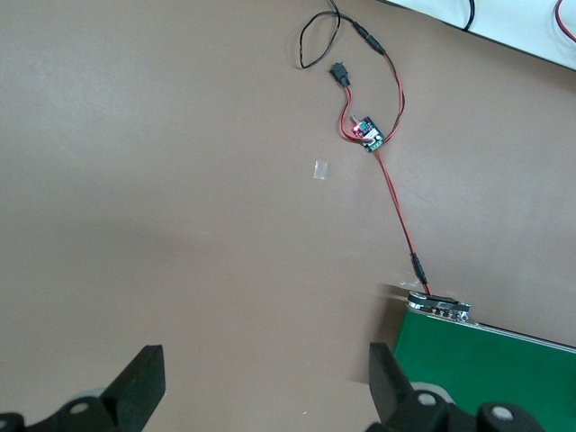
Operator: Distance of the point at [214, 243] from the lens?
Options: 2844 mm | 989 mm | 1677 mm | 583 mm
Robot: 583 mm
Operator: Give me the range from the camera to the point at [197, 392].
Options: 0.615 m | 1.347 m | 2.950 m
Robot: 0.615 m
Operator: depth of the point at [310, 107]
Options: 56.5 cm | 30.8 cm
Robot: 56.5 cm
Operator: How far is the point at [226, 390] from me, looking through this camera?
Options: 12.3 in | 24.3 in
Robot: 24.3 in
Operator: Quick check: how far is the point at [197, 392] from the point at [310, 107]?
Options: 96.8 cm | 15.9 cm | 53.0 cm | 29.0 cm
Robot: 53.0 cm
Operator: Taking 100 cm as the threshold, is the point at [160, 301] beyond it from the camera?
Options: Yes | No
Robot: No
